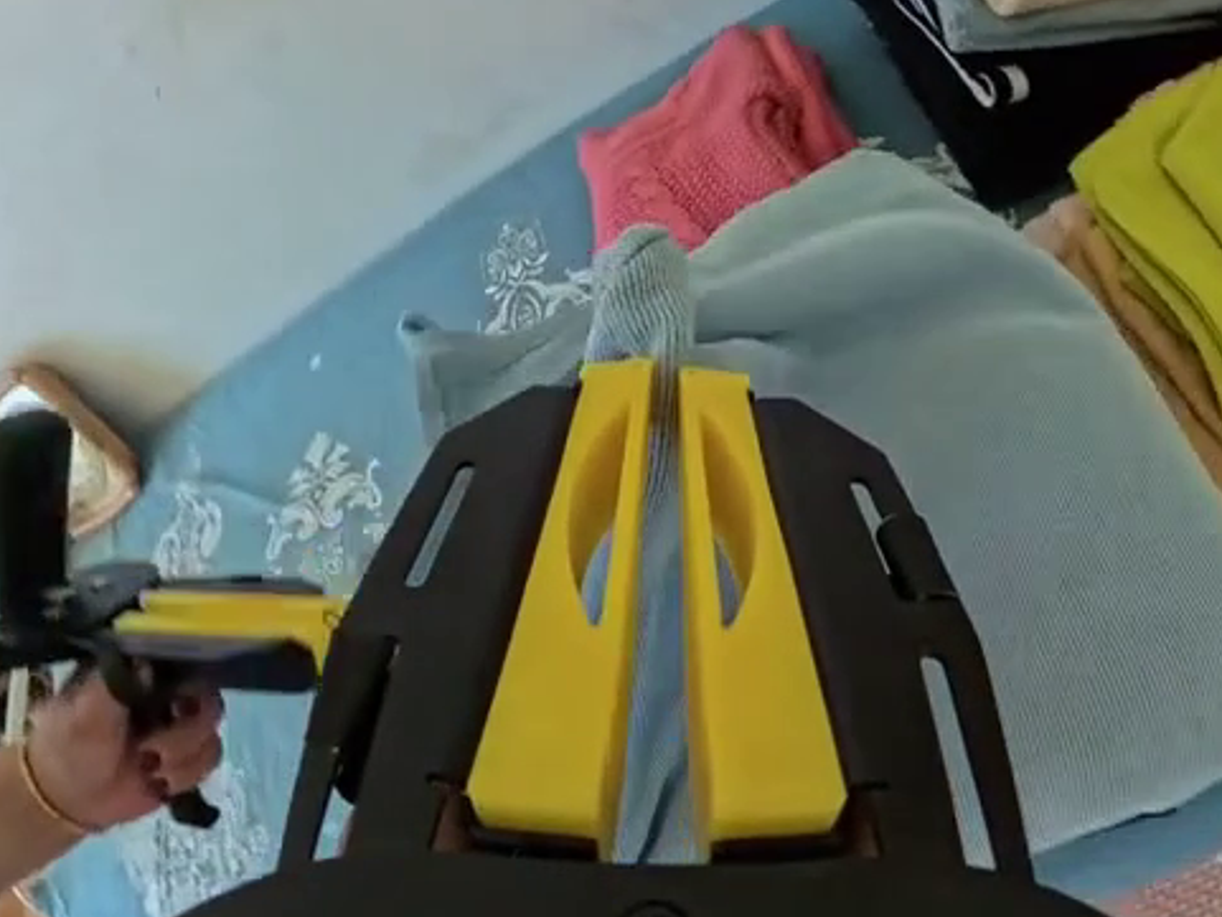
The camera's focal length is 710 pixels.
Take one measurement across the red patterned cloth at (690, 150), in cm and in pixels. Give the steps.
Actual size ≈ 28.9 cm
Edge pixels: (592, 210), (822, 71)
Size in pixels = √((822 - 592)² + (210 - 71)²) = 269 px
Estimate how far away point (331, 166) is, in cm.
103.3
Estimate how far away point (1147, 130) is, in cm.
37.6
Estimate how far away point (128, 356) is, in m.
1.220
